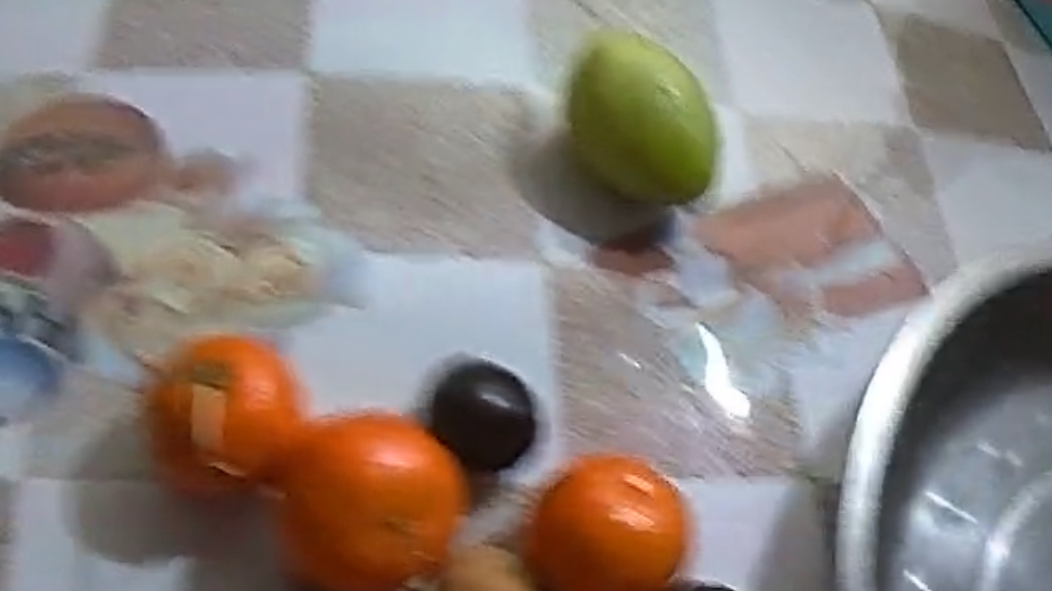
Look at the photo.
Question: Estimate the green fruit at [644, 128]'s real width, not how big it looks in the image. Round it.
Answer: Around 4 cm across.

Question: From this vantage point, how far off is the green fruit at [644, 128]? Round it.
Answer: It's about 25 cm away.

